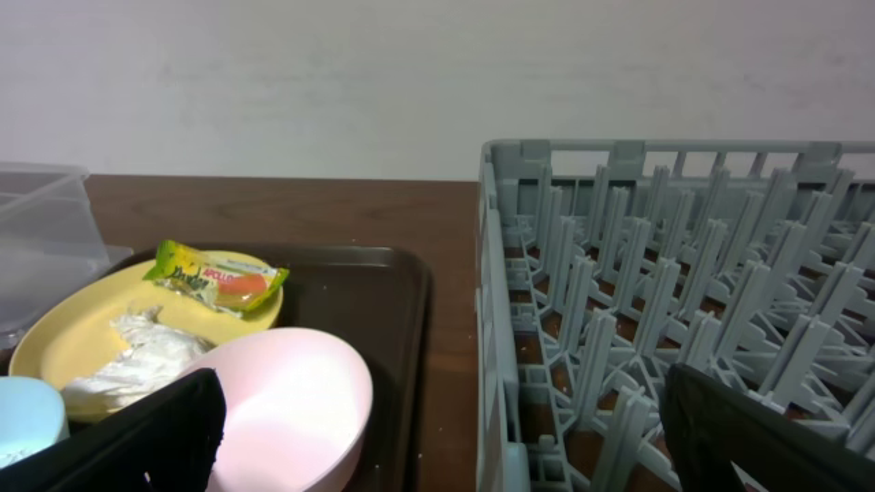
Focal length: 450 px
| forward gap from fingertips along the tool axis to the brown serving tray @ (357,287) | 27.8 cm |
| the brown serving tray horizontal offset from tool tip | 7.1 cm left |
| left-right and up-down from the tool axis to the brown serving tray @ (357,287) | 7.1 cm left / 13.2 cm down |
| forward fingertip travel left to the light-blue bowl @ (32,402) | 11.3 cm |
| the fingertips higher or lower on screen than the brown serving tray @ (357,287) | lower |
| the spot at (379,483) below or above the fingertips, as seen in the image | below |
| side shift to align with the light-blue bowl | 22.4 cm left |
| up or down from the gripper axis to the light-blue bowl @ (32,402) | down |
